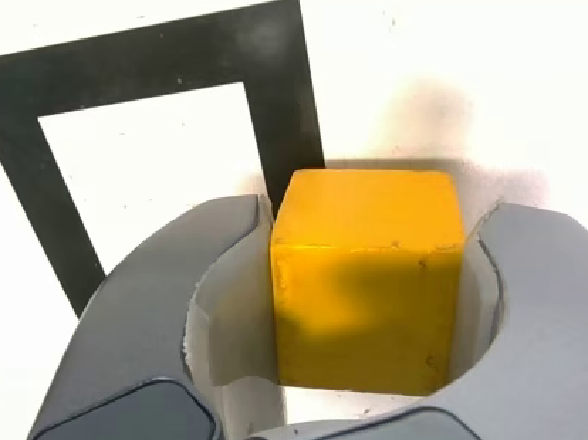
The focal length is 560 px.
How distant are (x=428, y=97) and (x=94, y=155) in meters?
0.10

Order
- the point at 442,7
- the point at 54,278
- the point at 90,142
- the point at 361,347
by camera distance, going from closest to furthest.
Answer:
the point at 361,347 → the point at 442,7 → the point at 90,142 → the point at 54,278

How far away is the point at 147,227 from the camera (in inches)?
6.90

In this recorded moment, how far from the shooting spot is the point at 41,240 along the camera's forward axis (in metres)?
0.18

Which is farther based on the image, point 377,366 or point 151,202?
point 151,202

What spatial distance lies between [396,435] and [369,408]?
0.16 m

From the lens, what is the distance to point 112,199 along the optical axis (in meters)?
0.17

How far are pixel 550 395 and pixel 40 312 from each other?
0.598 feet

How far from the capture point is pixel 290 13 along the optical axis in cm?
14.1

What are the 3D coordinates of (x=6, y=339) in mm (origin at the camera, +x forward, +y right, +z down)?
(206, -111, 46)

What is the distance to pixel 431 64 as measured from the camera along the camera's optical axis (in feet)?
0.47

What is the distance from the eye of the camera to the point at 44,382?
21.6 cm

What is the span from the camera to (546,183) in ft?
0.52

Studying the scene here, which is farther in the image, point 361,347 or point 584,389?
point 361,347

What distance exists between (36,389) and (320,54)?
0.574 ft

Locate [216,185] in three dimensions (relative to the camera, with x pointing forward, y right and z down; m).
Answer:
(0.166, -0.023, -0.010)

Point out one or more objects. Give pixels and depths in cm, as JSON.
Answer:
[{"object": "yellow cube", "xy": [364, 281], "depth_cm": 11.1}]

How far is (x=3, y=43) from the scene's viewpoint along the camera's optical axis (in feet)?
0.49
